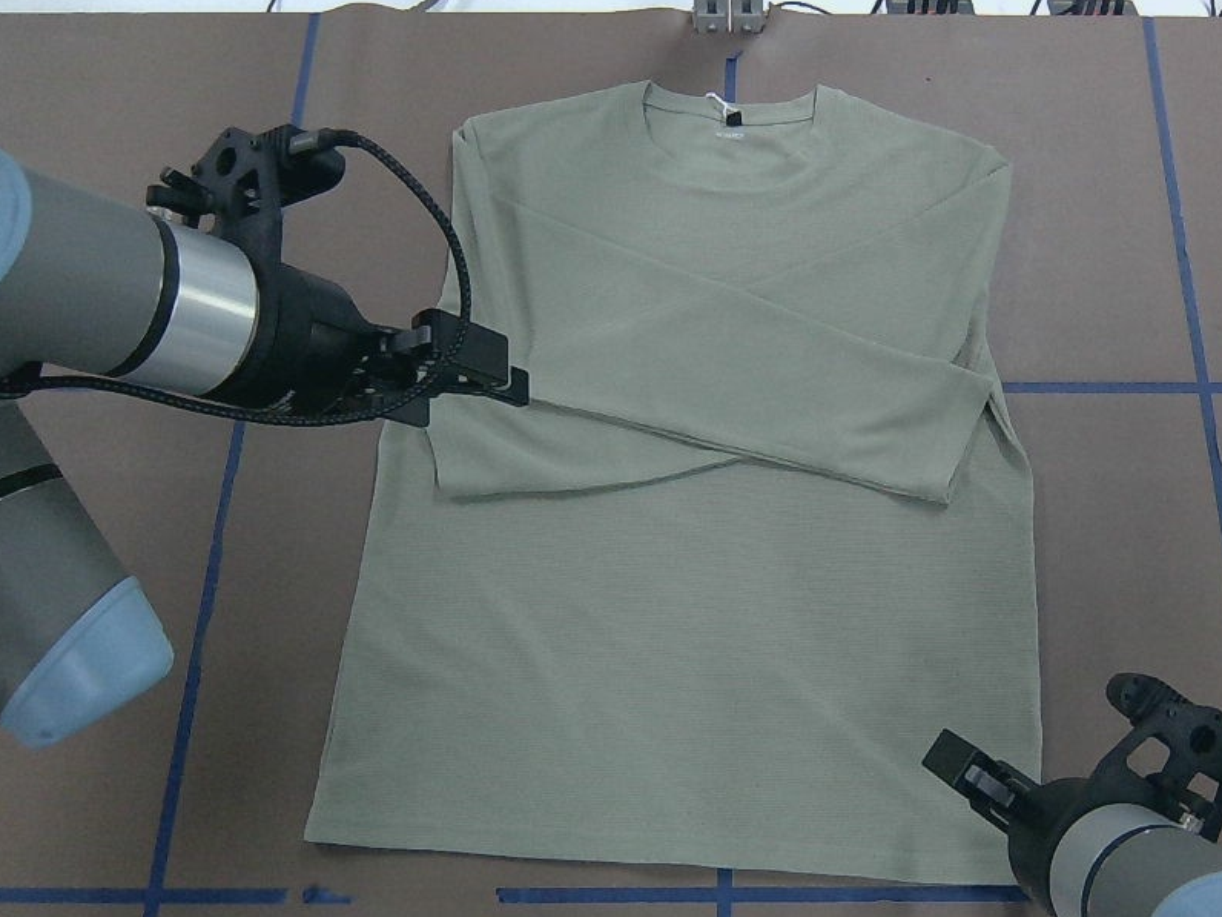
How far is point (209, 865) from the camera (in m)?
0.761
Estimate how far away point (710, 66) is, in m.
1.021
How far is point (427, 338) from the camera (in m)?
0.547
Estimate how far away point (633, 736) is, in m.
0.792
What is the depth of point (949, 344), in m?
0.890
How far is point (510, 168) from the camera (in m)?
0.974
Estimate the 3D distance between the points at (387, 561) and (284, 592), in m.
0.080
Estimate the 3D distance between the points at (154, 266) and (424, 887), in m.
0.479
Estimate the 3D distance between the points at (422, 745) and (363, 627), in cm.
10.3
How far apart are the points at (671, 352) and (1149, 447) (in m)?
0.404
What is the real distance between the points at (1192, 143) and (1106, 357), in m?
0.243
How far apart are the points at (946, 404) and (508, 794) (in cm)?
45.8
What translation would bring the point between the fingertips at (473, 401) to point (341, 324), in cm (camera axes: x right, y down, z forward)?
-3.1, -2.4, -13.3
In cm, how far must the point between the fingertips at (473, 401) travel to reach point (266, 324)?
17.5
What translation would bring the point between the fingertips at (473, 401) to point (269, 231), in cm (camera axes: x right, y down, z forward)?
-5.5, -6.4, -15.8
